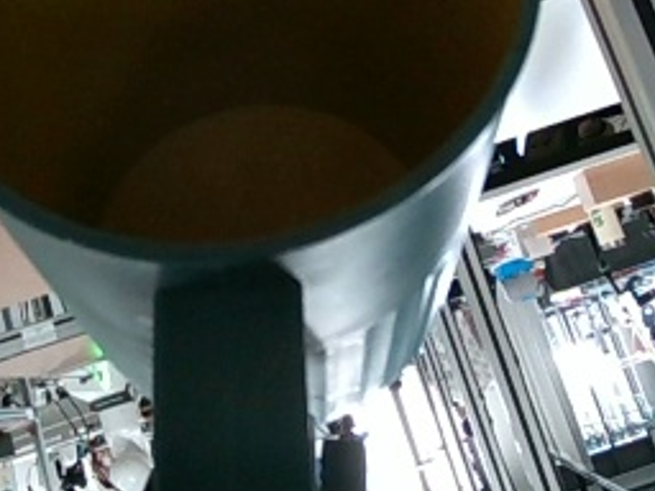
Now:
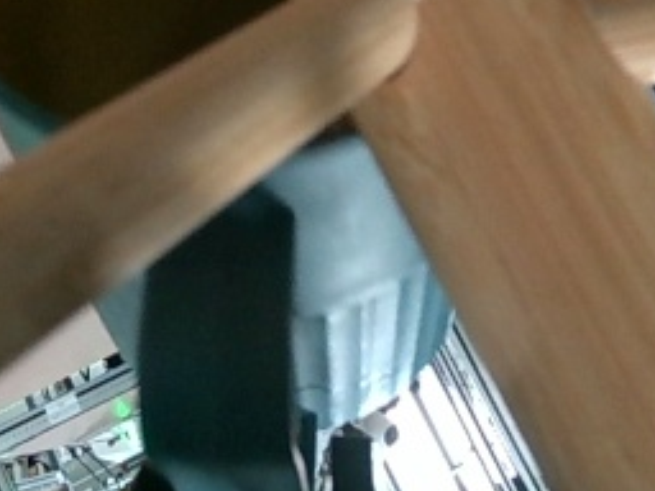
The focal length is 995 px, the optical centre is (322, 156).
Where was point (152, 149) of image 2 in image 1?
moved
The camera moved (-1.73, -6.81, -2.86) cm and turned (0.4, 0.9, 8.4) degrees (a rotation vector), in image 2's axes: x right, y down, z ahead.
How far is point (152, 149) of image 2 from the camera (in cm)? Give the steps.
Same point in image 1: it moved, so can't triangulate
Depth ≈ 6.8 cm
